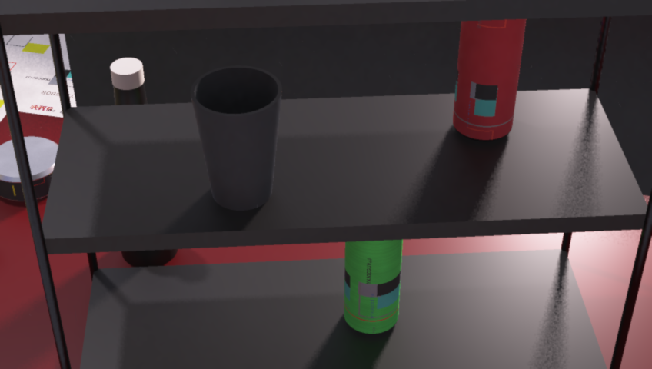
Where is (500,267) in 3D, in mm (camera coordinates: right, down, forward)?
(180, 86, 1150)

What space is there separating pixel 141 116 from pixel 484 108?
308mm

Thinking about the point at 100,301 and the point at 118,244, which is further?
the point at 100,301

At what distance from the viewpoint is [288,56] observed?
4.926ft

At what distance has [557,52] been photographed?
55.47 inches

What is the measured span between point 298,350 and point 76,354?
215 mm

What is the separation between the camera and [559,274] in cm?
114.3

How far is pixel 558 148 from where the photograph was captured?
97.4 centimetres

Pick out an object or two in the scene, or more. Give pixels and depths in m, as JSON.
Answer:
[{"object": "can", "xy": [487, 78], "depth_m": 0.936}]

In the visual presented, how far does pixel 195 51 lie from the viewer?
1530 millimetres

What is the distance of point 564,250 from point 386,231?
13.37 inches

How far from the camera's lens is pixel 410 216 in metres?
0.902

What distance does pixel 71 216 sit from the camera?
901mm

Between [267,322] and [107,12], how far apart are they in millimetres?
424

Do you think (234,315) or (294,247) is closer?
(234,315)

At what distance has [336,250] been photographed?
1.196 meters

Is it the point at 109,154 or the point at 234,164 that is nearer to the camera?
the point at 234,164

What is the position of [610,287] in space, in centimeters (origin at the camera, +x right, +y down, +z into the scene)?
(29.4, 10.6, 115.2)
